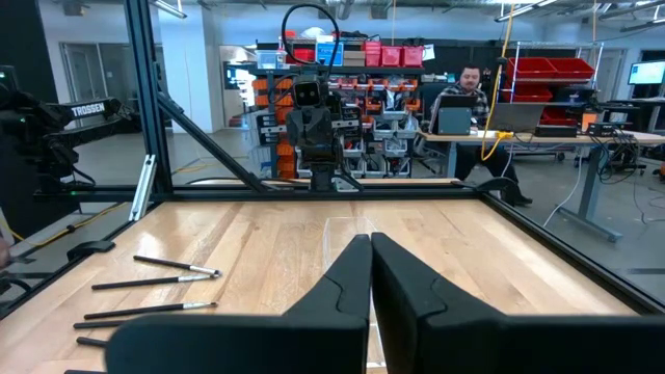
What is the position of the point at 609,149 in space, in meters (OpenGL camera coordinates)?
(2.001, 0.283, -2.388)

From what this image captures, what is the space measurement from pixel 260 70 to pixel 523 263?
2.601 meters

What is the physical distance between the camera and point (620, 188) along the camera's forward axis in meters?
3.523

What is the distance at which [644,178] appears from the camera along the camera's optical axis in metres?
3.914

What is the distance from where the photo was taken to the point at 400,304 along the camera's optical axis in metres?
0.069

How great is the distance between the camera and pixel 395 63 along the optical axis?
7.029 ft

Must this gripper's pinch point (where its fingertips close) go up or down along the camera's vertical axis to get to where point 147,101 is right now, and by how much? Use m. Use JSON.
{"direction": "up", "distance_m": 0.196}

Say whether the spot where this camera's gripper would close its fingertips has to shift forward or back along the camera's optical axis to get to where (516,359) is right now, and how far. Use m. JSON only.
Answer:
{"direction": "back", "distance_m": 0.075}

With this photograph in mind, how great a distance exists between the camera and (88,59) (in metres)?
4.482

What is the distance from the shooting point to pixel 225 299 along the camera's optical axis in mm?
408

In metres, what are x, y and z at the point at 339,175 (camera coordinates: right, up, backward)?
(0.012, 0.030, -0.784)

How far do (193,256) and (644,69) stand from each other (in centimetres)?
561.2

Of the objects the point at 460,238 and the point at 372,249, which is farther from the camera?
the point at 460,238

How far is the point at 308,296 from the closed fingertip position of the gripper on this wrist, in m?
0.048

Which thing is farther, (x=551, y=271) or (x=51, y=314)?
(x=551, y=271)

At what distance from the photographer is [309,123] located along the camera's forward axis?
561mm

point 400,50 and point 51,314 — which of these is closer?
point 51,314

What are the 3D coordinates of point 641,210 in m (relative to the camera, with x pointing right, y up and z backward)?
(2.738, -0.199, -2.925)

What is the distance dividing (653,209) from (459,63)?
2616 mm

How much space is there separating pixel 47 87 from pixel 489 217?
337.2cm

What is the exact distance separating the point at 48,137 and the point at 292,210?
0.532 m

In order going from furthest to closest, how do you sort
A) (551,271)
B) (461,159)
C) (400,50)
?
(461,159), (400,50), (551,271)

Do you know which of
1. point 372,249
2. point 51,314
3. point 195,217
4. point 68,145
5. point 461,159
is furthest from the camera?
point 461,159

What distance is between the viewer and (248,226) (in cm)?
61.9

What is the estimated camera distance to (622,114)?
2.454 metres

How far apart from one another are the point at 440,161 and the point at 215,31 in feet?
13.130

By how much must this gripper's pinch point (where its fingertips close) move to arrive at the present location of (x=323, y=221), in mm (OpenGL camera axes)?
(-30, -47, -536)
